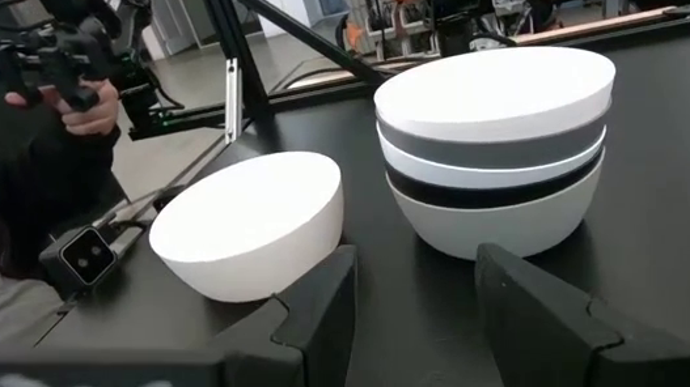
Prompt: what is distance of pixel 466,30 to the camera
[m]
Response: about 0.64 m

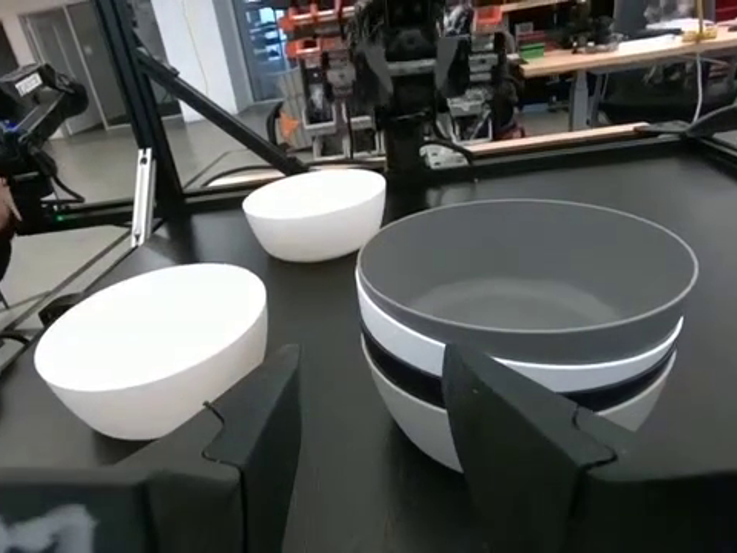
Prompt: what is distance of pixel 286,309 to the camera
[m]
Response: about 0.44 m

